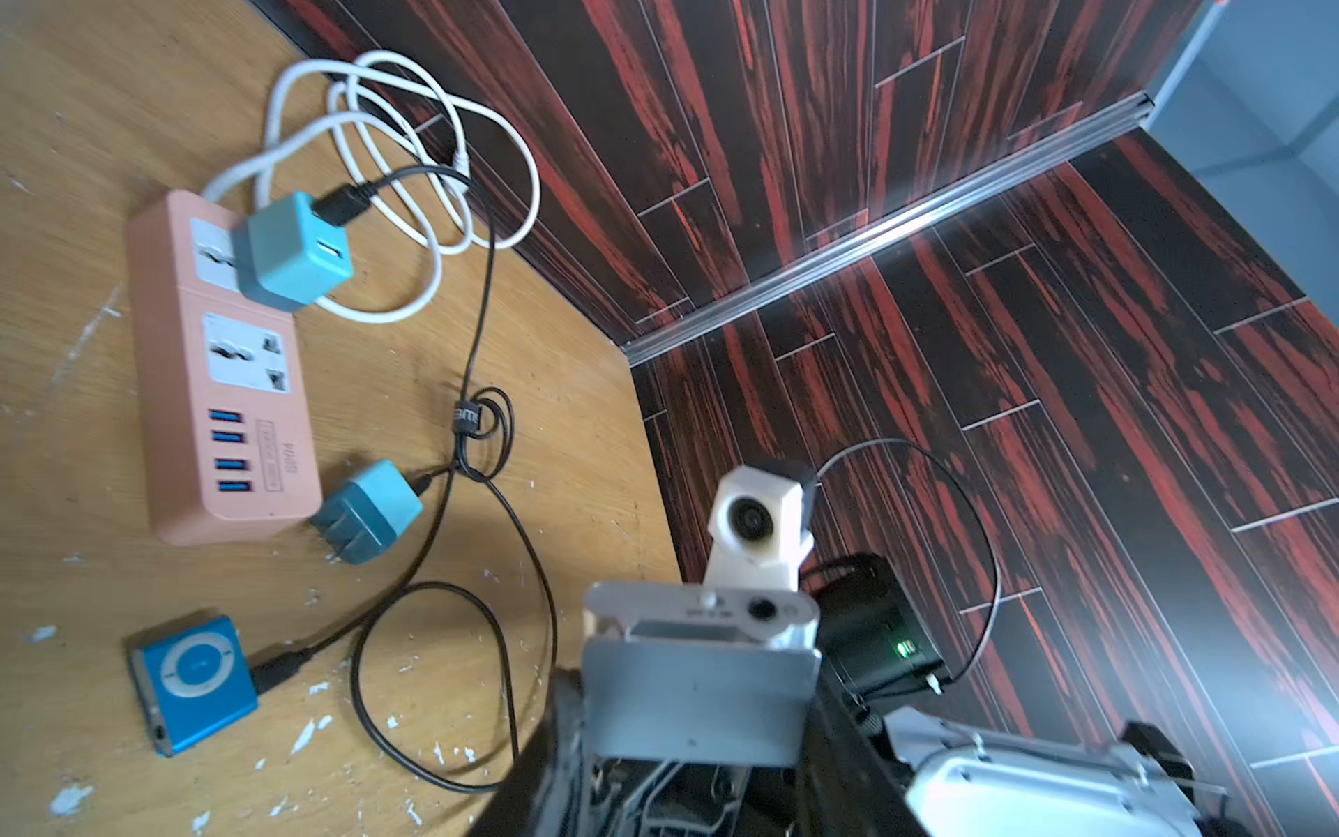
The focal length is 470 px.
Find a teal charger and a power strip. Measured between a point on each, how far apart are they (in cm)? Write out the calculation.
Teal charger: at (290, 248), depth ≈ 23.1 cm
Power strip: at (230, 451), depth ≈ 20.9 cm
Difference across the image ≈ 9.3 cm
Depth difference = 23.1 − 20.9 = 2.2 cm
Distance = √(difference across the image² + depth difference²) = √(9.3² + 2.2²) = 9.6 cm
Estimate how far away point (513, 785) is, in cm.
6.7
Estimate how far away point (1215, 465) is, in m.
0.612
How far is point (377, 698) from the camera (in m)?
0.258
